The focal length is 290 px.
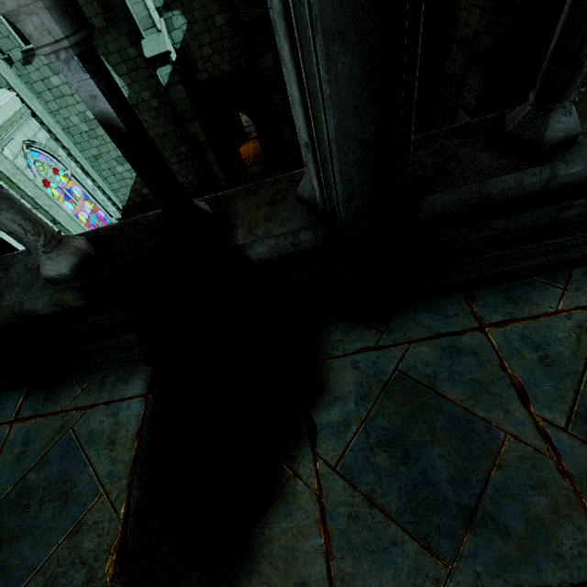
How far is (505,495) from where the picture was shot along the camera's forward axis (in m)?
1.62

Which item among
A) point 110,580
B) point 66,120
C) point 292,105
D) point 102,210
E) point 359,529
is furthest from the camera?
point 102,210

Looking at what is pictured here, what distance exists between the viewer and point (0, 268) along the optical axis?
7.90 feet

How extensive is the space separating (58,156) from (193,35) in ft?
22.3

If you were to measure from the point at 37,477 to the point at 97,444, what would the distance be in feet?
1.70

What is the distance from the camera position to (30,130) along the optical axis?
1029 centimetres

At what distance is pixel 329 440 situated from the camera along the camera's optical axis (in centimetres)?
198

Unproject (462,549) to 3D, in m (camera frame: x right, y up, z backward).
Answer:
(0.89, -1.34, -1.54)

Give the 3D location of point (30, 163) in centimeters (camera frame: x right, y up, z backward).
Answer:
(-925, 457, -1034)

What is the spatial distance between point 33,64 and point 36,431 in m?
13.1

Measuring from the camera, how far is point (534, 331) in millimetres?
2062

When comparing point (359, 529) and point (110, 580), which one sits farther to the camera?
point (110, 580)

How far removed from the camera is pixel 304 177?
5.91 ft

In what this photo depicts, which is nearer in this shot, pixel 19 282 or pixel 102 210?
pixel 19 282

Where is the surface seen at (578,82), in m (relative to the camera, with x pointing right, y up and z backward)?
(1.41, 1.05, -1.46)

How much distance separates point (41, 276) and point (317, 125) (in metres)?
2.09

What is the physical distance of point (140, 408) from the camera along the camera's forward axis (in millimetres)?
2455

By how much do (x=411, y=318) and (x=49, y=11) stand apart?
2532mm

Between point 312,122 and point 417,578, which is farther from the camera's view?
point 417,578

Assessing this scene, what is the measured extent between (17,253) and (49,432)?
5.10ft

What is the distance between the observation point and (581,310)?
2066mm

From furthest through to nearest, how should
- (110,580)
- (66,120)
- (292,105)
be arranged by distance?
1. (66,120)
2. (110,580)
3. (292,105)

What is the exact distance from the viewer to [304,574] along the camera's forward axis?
5.35 ft
